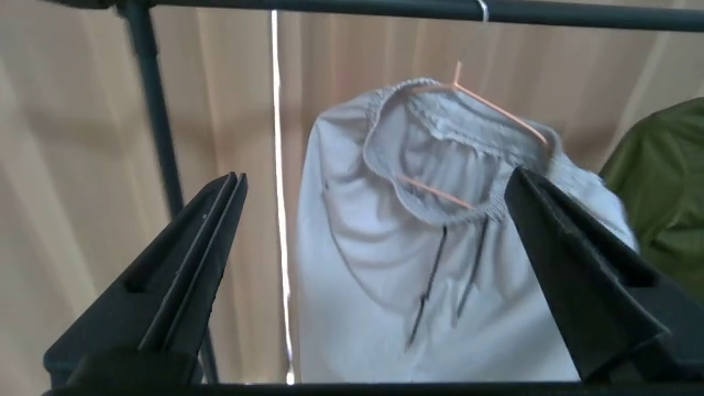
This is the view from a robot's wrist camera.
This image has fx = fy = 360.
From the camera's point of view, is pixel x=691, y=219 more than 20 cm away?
yes

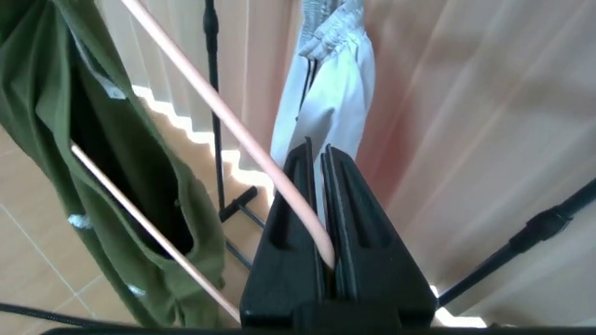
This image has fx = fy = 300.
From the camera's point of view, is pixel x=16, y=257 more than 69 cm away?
yes

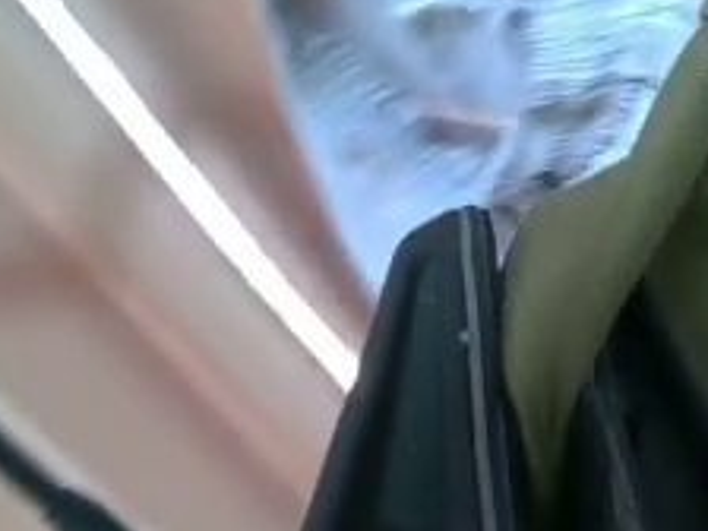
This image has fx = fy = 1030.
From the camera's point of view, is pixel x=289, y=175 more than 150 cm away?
no

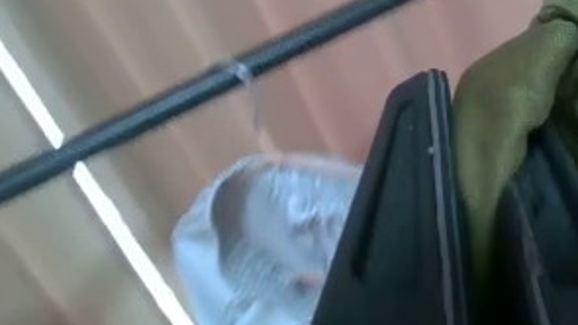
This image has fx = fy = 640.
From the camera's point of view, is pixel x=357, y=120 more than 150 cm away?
no

